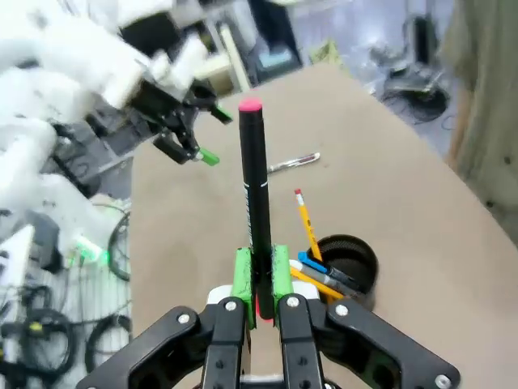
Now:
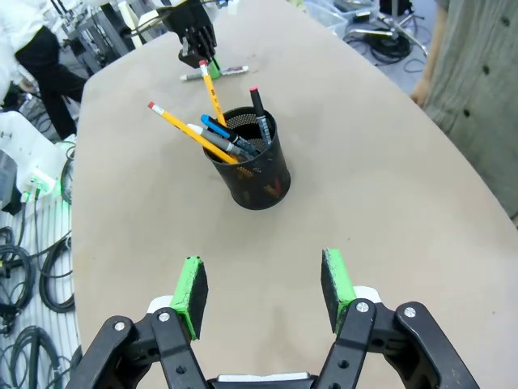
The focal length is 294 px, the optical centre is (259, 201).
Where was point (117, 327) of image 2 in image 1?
on the gripper
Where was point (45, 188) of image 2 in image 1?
[90, 256]
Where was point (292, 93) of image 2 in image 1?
[366, 196]
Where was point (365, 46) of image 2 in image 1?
[404, 102]
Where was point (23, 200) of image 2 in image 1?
[66, 265]
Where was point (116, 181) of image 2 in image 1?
[183, 279]
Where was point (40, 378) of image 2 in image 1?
out of view
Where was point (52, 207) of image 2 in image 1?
[97, 276]
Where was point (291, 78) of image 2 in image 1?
[364, 177]
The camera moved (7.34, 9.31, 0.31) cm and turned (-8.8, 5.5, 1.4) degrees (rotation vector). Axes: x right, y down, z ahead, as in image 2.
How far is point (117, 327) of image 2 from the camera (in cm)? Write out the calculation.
Match in image 1: it moves with the camera, so can't triangulate
Depth by eye ≈ 8.8 cm
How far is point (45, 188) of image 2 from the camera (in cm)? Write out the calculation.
Match in image 1: (90, 256)
Lens distortion: too large to triangulate
Depth by eye ≈ 67.5 cm
